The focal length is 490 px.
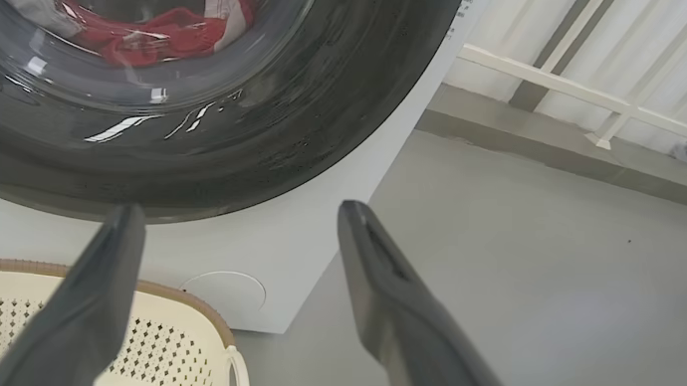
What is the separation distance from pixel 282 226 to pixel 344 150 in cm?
15.1

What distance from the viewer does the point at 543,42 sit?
1659mm

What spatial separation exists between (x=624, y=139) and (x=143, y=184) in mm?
2041

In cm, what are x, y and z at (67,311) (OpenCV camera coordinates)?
(-4.3, 1.9, 7.1)

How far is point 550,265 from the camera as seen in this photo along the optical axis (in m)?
1.21

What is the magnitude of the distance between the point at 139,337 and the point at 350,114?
1.119 feet

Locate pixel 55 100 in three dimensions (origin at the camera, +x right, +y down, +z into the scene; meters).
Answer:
(-0.239, -0.076, 0.367)

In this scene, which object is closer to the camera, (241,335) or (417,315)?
(417,315)

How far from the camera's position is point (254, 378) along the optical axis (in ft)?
2.07

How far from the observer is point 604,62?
1758mm

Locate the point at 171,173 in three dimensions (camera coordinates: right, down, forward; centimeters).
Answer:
(-14.8, -1.6, 40.1)

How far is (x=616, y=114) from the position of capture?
1.85 metres

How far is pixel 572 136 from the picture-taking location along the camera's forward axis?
1.84 meters

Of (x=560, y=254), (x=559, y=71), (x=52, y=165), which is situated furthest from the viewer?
(x=559, y=71)

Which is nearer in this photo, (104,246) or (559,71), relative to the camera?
(104,246)

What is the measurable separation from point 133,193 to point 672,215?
1947 millimetres

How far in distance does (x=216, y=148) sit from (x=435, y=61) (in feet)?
0.69

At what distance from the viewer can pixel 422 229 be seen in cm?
109.7

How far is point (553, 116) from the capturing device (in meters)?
1.95

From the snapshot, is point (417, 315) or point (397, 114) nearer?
point (417, 315)

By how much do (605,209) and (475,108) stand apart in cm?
49.5

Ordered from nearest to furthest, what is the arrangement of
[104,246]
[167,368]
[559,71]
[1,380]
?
[1,380] < [104,246] < [167,368] < [559,71]

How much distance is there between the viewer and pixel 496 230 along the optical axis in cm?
123.1
